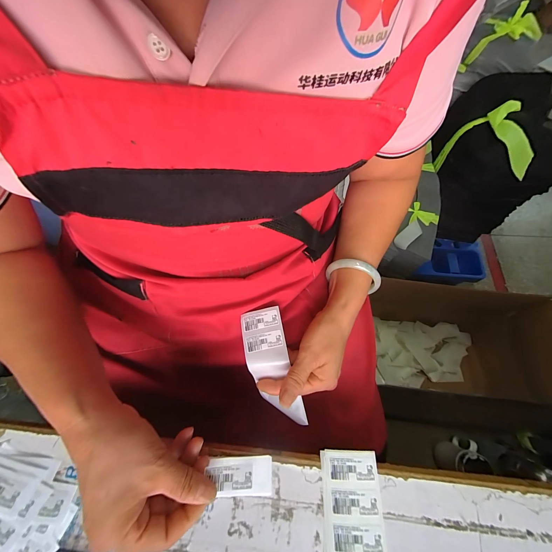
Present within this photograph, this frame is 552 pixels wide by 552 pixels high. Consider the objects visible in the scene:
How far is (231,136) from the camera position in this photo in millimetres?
160

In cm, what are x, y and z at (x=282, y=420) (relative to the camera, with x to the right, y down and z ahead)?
(1.0, 21.8, 36.2)

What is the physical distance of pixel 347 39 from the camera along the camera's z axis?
0.136m

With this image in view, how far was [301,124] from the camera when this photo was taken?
0.166 meters

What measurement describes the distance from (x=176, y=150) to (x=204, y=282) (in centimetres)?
13.1

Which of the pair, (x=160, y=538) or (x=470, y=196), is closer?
(x=160, y=538)

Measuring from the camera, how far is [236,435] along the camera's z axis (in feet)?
1.146

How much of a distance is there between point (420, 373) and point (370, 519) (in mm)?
855

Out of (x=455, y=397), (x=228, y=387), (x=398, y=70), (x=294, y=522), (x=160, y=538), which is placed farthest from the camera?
(x=455, y=397)

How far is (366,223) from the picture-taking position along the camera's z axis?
31.6 cm

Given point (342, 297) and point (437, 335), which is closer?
point (342, 297)

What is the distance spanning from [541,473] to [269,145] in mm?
828

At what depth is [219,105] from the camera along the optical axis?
5.73 inches

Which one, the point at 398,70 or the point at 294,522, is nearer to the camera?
the point at 398,70

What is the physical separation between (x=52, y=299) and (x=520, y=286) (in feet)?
5.141

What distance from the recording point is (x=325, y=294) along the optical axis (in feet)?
1.119

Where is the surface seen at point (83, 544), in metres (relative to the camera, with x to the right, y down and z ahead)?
(-0.181, 0.253, 0.225)

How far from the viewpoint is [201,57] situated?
0.130 metres

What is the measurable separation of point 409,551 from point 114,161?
394 mm

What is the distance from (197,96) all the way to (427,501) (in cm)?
38.1

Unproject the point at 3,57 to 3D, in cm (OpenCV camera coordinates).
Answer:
(-12.1, -9.7, 10.7)

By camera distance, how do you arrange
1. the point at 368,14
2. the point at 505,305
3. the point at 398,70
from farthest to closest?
the point at 505,305
the point at 398,70
the point at 368,14

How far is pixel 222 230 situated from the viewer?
0.733ft
